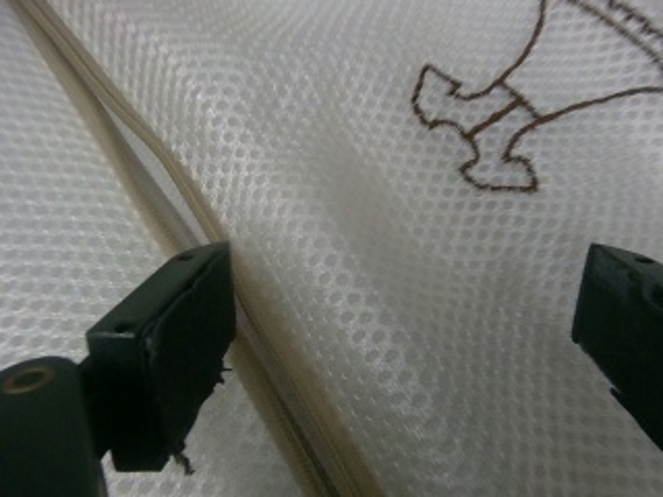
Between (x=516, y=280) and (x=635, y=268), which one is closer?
(x=635, y=268)

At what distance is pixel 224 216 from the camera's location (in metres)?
0.120

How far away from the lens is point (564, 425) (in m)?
0.102

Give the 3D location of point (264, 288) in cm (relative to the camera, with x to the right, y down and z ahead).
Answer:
(-1.7, 1.0, 11.4)

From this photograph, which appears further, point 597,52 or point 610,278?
point 597,52

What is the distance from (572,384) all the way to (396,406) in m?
0.043

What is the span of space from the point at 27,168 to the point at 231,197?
2.24 inches

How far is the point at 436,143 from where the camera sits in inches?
4.96

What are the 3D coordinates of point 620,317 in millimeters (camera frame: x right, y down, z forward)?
(52, 12, 77)

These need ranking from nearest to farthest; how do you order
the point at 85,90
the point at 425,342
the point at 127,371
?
1. the point at 127,371
2. the point at 425,342
3. the point at 85,90

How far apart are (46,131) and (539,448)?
0.505ft

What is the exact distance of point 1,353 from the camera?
4.35 inches

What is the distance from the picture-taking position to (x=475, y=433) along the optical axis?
0.103 metres

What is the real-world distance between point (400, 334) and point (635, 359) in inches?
1.97

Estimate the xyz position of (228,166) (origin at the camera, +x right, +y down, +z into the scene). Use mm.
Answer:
(-27, -22, 122)

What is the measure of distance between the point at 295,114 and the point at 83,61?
6.6 cm

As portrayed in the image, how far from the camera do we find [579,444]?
10.0 cm

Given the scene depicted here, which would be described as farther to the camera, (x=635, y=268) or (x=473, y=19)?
(x=473, y=19)

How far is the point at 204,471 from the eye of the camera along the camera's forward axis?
10.4 cm

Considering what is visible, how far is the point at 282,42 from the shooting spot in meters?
0.133

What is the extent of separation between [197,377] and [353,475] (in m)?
0.048

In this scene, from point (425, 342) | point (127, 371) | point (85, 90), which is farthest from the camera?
point (85, 90)

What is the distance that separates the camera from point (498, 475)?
0.329ft
